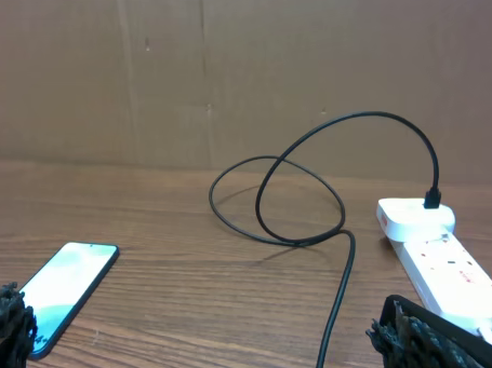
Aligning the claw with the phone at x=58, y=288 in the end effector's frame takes 16.1 cm left and 18.3 cm down.
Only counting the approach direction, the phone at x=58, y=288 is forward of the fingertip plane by 21.5 cm.
